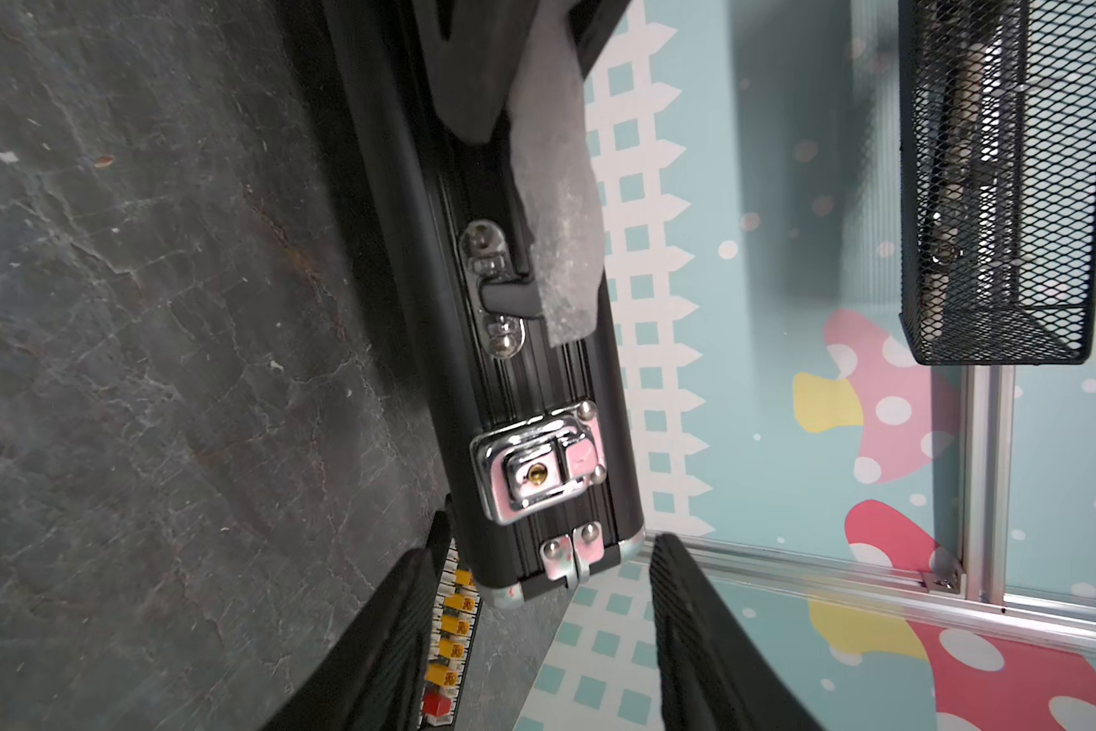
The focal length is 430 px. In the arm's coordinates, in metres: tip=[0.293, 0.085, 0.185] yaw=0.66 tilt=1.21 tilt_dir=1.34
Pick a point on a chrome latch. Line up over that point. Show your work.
Chrome latch: at (538, 474)
Spot straight below the gripper: (145, 504)
Offset right in the picture ≈ 0.025 m
Offset up in the picture ≈ 0.019 m
Picture right, in the arm's axes = (cos(yaw), sin(yaw)) = (cos(0.66), sin(0.66)) = (0.790, 0.613)
Picture up, in the arm's axes = (-sin(yaw), cos(yaw)) = (-0.613, 0.790)
Move = offset right × picture right + offset up × picture up = 0.025 × (0.790, 0.613) + 0.019 × (-0.613, 0.790) = (0.008, 0.030) m
Target = tip + move = (0.293, 0.085) + (0.008, 0.030) = (0.301, 0.115) m
Length of the move = √(0.008² + 0.030²) = 0.031 m
Already lined up (within 0.02 m)? 0.031 ≥ 0.02, so no
